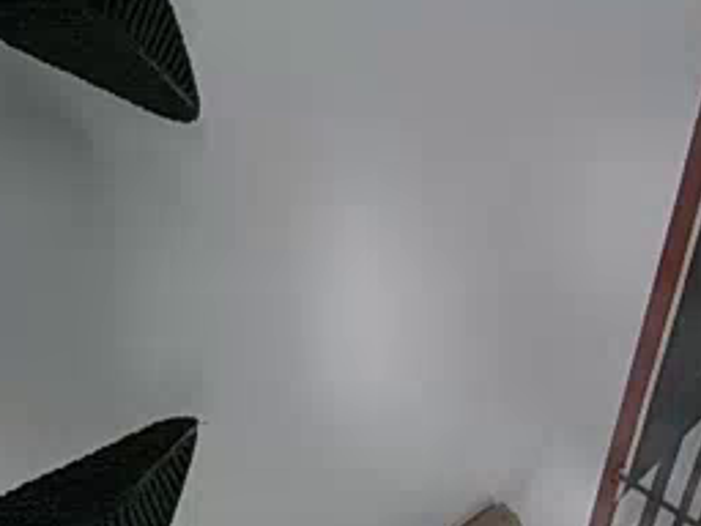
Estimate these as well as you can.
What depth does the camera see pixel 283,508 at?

~32.4 centimetres

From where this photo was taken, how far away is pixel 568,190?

~38.2 centimetres

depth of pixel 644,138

~42.3 centimetres

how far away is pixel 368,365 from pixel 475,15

~18.7 centimetres

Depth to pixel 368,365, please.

~32.4 centimetres

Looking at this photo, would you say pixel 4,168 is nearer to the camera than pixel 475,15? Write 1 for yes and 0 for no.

1

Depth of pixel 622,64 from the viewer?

~37.0 centimetres

